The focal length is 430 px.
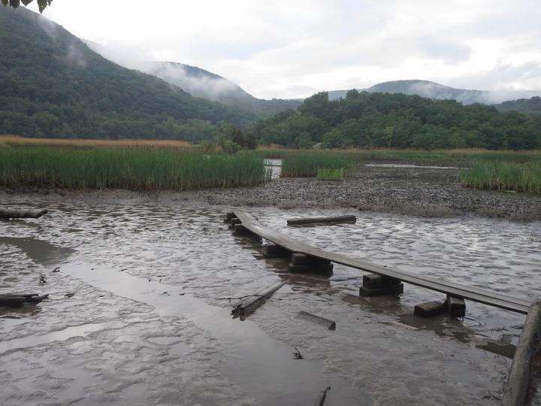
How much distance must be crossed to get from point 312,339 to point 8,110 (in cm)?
5070

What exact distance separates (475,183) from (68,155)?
572 inches

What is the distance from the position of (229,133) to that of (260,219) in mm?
33631

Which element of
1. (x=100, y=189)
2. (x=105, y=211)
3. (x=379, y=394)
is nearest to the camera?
(x=379, y=394)

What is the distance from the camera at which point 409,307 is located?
14.7ft

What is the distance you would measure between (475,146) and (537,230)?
50.1 m

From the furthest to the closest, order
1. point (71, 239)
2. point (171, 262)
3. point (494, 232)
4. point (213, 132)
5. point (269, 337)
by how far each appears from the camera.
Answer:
point (213, 132), point (494, 232), point (71, 239), point (171, 262), point (269, 337)

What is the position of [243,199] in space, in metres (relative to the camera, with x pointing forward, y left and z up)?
(12.38, 0.79, 0.10)

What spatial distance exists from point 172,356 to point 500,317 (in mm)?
3168

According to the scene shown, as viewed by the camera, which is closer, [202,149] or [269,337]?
[269,337]

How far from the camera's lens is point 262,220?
957 centimetres

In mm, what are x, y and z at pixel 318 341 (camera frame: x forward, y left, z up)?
(3607, -406, -1160)

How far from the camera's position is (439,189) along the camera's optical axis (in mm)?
16219

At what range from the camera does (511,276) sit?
18.1ft

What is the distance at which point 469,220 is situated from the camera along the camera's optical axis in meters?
9.87

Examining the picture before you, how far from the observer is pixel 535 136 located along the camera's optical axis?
57062mm

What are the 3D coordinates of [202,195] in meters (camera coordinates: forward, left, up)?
(13.06, 2.06, 0.22)

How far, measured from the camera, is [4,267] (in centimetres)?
545

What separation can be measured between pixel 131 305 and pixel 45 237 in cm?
380

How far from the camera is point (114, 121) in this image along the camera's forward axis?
2330 inches

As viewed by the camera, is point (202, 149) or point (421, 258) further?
point (202, 149)

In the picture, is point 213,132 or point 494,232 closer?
point 494,232

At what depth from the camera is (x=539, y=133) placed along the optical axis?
57.7 metres
